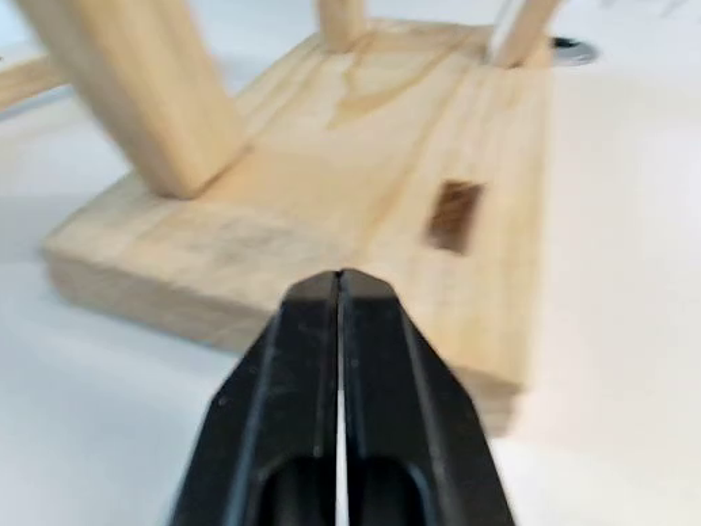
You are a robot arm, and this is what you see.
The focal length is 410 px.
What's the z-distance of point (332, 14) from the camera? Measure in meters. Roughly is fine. around 0.24 meters
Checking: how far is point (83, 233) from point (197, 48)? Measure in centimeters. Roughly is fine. around 7 centimeters
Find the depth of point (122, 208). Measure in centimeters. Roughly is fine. around 14 centimeters
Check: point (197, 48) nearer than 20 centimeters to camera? yes
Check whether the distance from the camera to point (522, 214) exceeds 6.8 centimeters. yes
